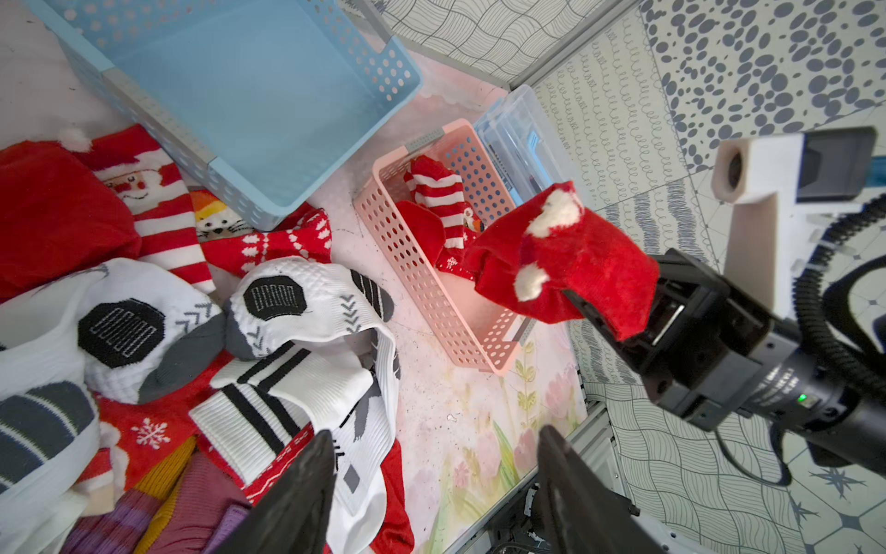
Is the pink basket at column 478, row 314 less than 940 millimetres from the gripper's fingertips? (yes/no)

yes

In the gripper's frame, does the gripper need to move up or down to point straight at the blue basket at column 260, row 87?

up

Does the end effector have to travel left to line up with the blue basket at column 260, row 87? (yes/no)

yes

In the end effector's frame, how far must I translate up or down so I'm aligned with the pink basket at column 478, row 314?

down by 8 inches

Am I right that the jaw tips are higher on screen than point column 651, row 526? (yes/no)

yes

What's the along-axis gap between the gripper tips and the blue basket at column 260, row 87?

14 inches

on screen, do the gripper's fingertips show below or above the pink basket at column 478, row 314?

below

